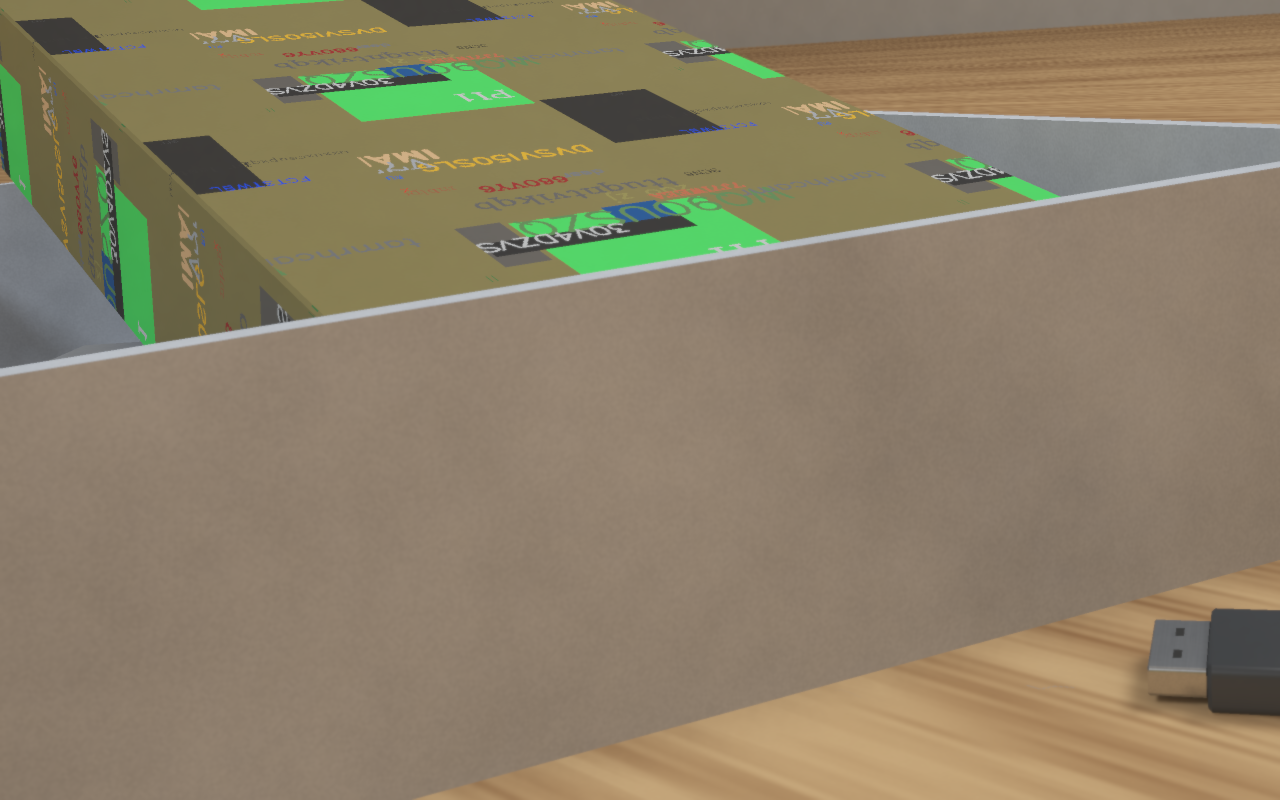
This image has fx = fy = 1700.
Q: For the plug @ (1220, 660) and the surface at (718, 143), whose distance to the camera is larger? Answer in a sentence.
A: In this photo, of the plug @ (1220, 660) and the surface at (718, 143), the more distant one is the surface at (718, 143).
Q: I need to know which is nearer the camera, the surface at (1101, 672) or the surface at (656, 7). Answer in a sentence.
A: Weighing the surface at (1101, 672) against the surface at (656, 7) for camera distance, the nearer is the surface at (1101, 672).
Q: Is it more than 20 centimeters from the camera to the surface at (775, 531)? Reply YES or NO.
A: YES
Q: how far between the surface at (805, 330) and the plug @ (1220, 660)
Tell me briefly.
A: The surface at (805, 330) and the plug @ (1220, 660) are 8.2 centimeters apart.
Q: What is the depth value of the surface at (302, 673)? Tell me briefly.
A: The scene depth at the surface at (302, 673) is 24.9 centimeters.
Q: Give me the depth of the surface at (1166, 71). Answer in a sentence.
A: The surface at (1166, 71) appears at a camera distance of 167.4 centimeters.
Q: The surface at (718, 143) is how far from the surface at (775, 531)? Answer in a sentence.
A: In the real scene, the surface at (775, 531) and the surface at (718, 143) are separated by 16.9 centimeters, point to point.
